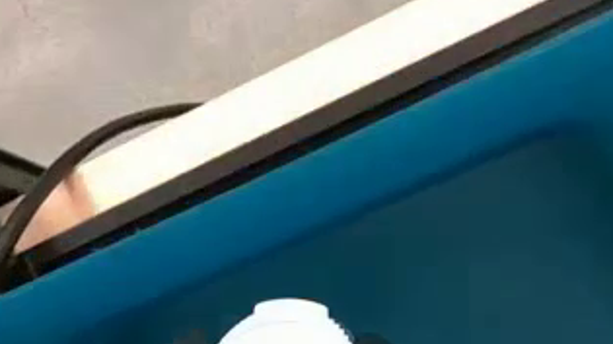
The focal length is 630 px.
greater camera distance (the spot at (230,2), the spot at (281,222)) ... spot at (230,2)
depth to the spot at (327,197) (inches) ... 6.1
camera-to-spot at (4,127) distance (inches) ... 43.5
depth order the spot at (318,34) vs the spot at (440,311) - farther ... spot at (318,34)
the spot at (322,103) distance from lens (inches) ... 7.8
